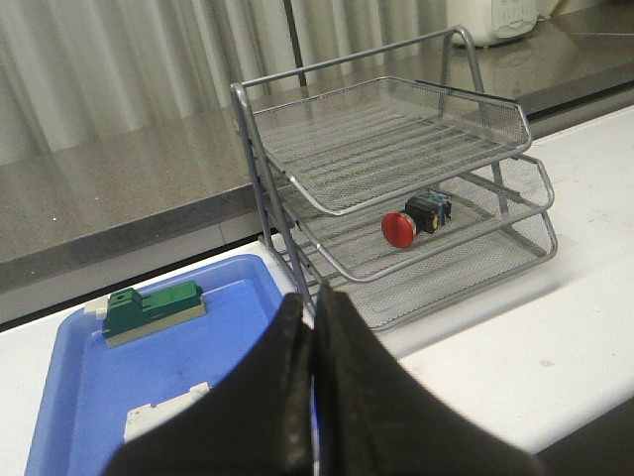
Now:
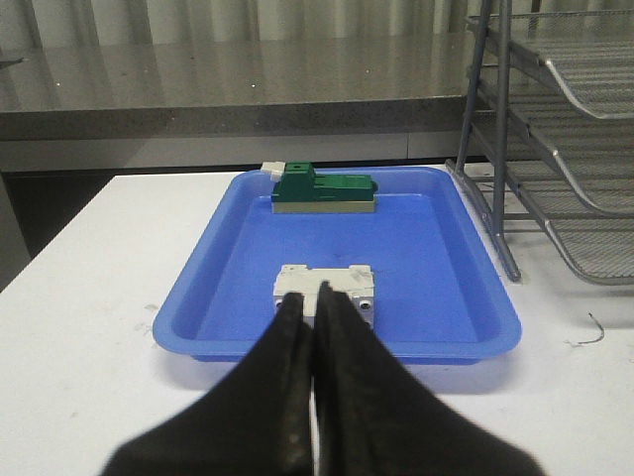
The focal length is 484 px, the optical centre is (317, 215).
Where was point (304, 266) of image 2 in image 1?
[148, 405]
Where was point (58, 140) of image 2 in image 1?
out of view
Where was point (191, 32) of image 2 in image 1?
out of view
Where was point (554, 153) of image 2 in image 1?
[317, 246]
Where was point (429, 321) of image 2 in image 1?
hidden
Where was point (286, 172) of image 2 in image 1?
[111, 306]
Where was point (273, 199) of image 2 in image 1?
[106, 335]
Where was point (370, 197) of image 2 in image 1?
[198, 302]
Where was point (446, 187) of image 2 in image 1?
[260, 271]
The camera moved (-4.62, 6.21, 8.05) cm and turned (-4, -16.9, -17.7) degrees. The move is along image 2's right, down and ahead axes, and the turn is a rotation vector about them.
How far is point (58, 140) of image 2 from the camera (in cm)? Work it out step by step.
Same point in image 1: out of view, so can't triangulate
Depth by eye ≈ 68.5 cm
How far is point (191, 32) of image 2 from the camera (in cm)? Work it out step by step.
Same point in image 1: out of view, so can't triangulate
Depth by eye ≈ 123.6 cm
